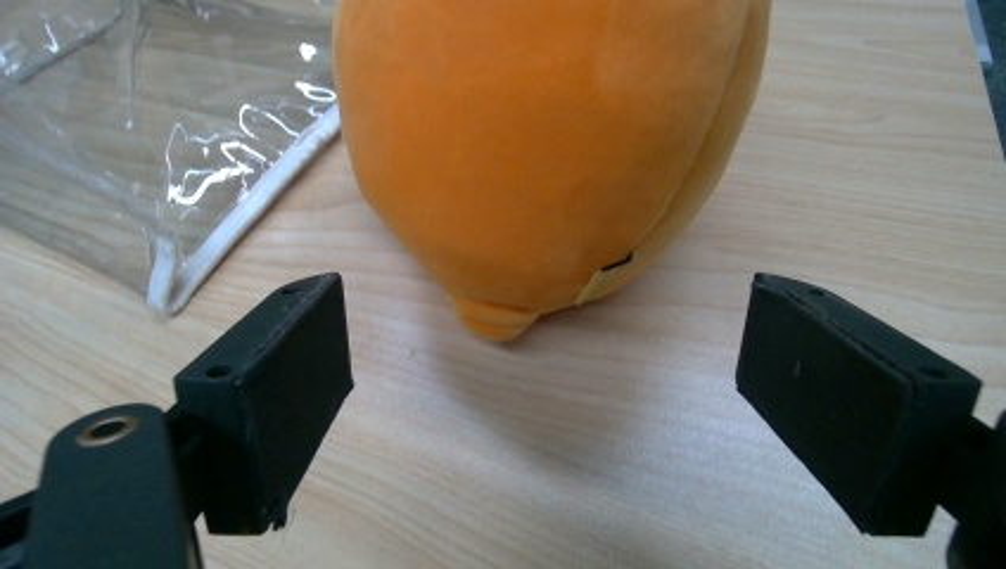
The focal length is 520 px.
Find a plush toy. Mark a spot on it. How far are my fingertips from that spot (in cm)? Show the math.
Where the fingertips would meet: at (542, 314), depth ~ 11.2 cm
Plush toy: at (544, 143), depth ~ 10.3 cm
Forward = object depth - fingertip depth = 10.3 - 11.2 = -0.9 cm
Right of the fingertips ~ 0.0 cm
Down from the fingertips ~ -3.5 cm
Straight-line distance = sqrt(forward**2 + right**2 + down**2) = sqrt((-0.9)**2 + 0.0**2 + (-3.5)**2) = 3.6 cm
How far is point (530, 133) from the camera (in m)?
0.103
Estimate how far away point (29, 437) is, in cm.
16.9
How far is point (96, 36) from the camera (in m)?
0.336
